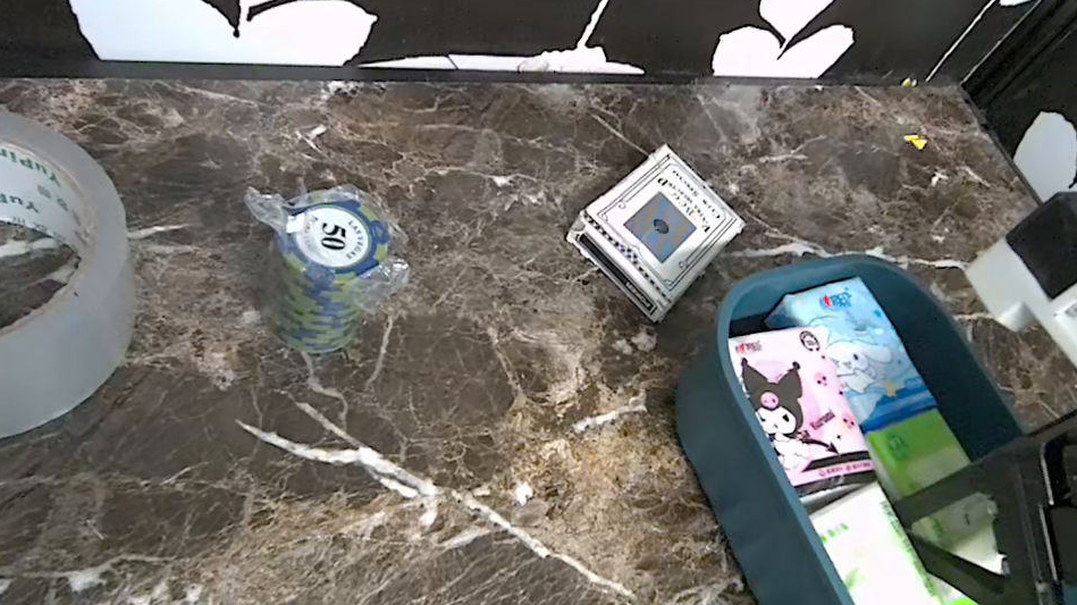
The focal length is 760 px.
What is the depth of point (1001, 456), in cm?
28.5
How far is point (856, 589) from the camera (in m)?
0.297
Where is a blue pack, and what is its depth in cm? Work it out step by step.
Position in the image: (885, 391)
Edge pixels: (805, 291), (915, 415)
Span in pixels = √((915 - 805)² + (415 - 291)²) = 166 px
Real span ≈ 7.6 cm
Distance = focal length × real span / span in pixels = 760 × 7.6 / 166 = 34.8 cm
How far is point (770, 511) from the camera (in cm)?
31.6
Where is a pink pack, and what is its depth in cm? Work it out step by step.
Position in the image: (787, 371)
Edge pixels: (774, 330), (831, 490)
Span in pixels = √((831 - 774)² + (490 - 330)²) = 170 px
Real span ≈ 7.2 cm
Distance = focal length × real span / span in pixels = 760 × 7.2 / 170 = 32.2 cm
